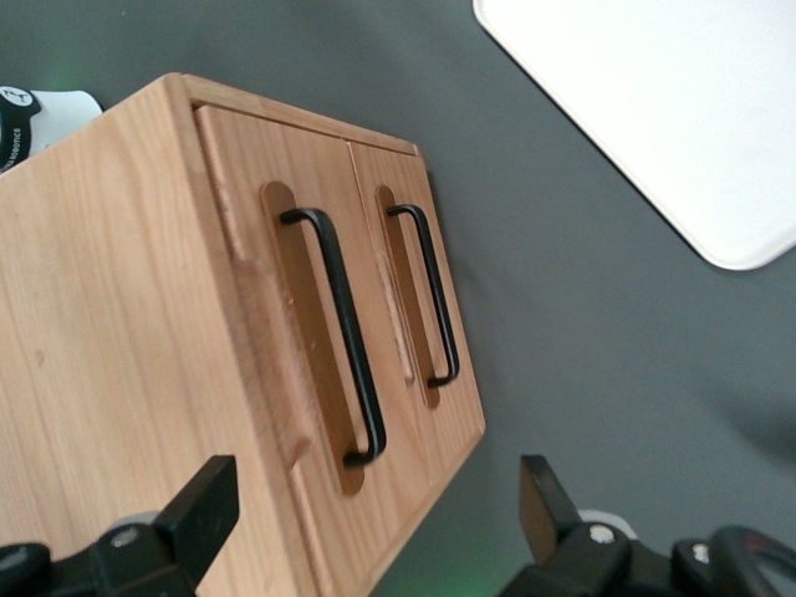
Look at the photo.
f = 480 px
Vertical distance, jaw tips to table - 39.7 cm
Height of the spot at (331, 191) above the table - 21.4 cm
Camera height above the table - 51.8 cm
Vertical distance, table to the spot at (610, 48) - 0.0 cm
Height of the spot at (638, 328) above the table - 0.0 cm
